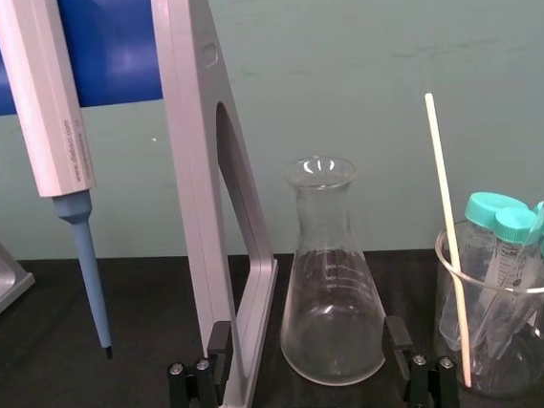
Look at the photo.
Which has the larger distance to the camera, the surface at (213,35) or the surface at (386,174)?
surface at (386,174)
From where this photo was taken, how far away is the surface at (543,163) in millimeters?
558
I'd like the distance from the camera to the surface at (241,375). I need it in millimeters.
247
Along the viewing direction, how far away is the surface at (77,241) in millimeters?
220
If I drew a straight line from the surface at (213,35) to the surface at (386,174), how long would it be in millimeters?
446
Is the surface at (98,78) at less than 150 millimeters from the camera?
no
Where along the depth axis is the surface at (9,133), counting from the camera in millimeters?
708
